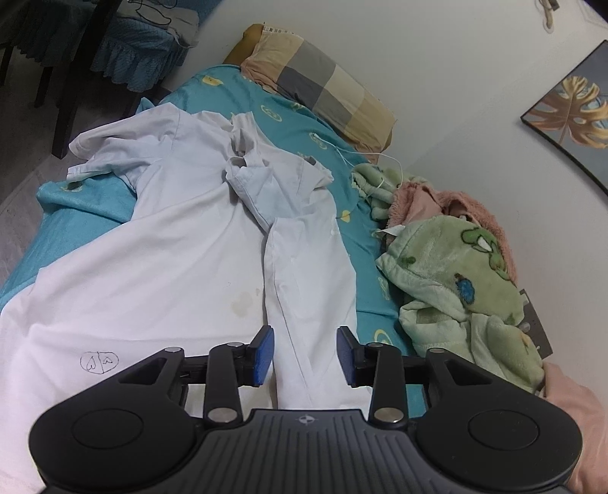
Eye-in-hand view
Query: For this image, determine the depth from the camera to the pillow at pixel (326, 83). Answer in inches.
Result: 36
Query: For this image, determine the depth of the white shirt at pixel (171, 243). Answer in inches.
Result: 10
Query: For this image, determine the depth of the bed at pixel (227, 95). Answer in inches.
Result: 24
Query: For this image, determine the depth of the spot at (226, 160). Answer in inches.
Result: 16
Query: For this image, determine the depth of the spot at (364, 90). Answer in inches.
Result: 41
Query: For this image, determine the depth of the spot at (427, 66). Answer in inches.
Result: 41
